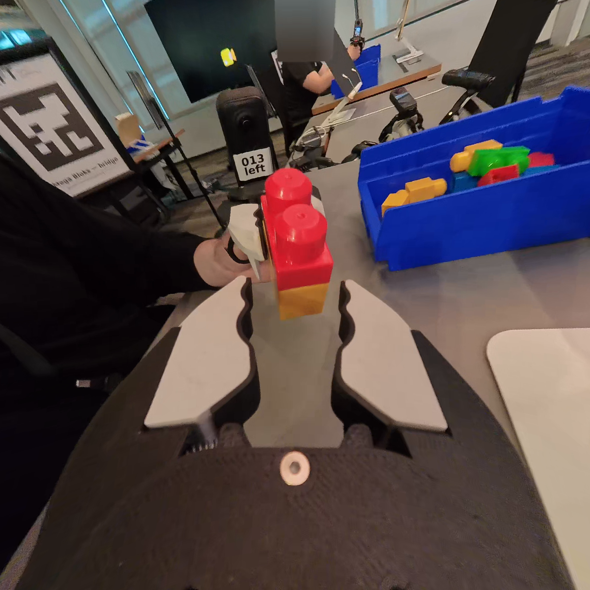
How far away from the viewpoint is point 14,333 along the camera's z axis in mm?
248

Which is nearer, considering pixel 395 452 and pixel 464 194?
pixel 395 452

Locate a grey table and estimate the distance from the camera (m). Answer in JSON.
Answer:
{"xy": [447, 303], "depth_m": 0.282}

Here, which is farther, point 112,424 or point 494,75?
point 494,75

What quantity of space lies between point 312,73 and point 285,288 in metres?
2.250

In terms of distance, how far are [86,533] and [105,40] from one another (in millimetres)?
6720

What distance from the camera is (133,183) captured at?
65.64 inches

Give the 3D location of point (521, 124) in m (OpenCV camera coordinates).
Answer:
(0.336, -0.253, 0.366)

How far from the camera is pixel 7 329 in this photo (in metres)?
0.242

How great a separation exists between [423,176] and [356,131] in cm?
88.1

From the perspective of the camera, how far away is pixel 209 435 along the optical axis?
0.214ft

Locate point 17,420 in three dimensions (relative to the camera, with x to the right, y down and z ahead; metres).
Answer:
(-0.267, 0.121, 0.238)

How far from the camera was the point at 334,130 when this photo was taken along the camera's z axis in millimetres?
1228

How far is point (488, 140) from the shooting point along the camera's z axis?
37.9cm

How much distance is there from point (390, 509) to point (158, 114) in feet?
7.474

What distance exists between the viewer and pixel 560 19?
3192 mm

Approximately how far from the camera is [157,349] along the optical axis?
0.272ft

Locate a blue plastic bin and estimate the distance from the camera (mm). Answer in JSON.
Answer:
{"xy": [478, 223], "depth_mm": 275}

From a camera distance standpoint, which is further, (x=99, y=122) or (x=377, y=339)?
(x=99, y=122)
